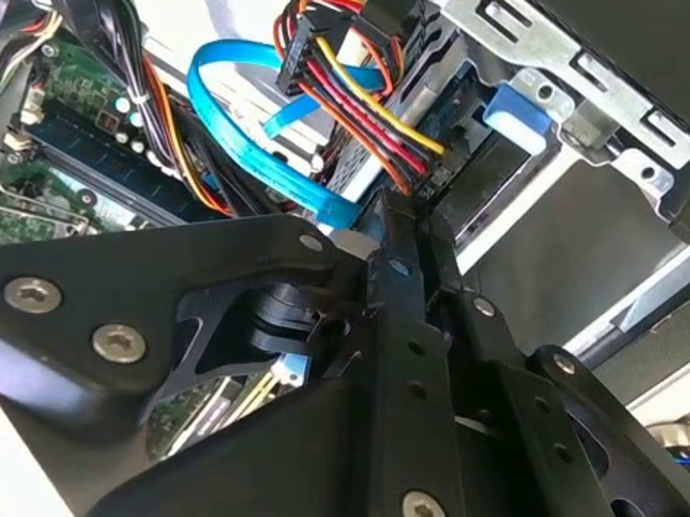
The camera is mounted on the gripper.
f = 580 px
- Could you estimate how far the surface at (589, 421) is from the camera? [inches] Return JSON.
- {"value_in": 4.2}
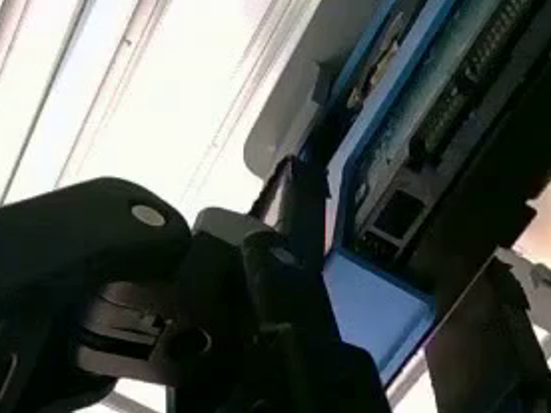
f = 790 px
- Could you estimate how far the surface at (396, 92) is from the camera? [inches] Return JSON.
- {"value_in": 6.0}
